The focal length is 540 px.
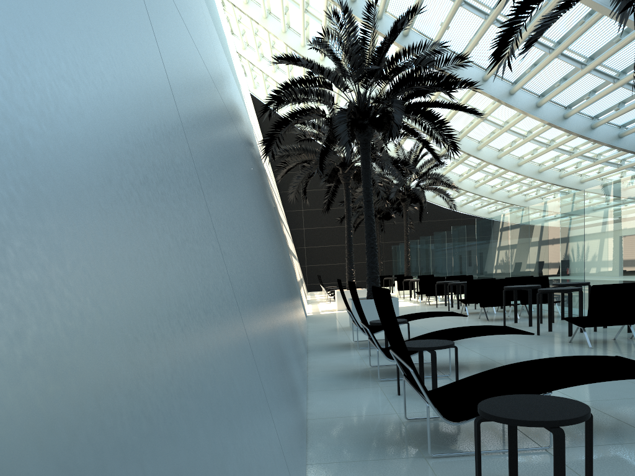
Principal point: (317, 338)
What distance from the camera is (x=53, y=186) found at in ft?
2.98

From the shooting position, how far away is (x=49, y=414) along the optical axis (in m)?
0.70

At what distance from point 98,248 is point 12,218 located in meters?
0.28

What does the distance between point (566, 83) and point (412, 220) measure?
68.4ft

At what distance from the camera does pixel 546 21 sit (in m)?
7.63

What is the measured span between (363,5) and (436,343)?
1545 cm

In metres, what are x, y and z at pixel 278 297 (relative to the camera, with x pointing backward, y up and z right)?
(-5.76, 0.44, -0.41)

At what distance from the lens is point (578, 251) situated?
448 inches

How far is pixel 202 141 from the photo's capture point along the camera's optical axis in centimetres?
309

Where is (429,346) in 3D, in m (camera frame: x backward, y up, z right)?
(-5.23, -0.07, 1.08)

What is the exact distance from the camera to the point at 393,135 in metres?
9.89

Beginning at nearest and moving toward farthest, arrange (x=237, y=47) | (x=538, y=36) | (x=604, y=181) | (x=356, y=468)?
(x=356, y=468) → (x=538, y=36) → (x=604, y=181) → (x=237, y=47)

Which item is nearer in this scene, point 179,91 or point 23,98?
point 23,98

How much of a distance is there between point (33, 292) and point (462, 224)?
37.6 metres

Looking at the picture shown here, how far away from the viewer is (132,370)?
1.02m

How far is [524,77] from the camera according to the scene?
1603cm

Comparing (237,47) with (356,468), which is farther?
(237,47)

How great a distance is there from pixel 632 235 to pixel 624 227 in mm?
287

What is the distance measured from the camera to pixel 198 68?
4.16m

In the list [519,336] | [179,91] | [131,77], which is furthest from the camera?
[519,336]

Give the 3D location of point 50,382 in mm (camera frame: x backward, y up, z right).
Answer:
(-719, -59, -355)

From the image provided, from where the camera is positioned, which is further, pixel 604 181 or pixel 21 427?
pixel 604 181

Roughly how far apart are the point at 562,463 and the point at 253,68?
34162 millimetres
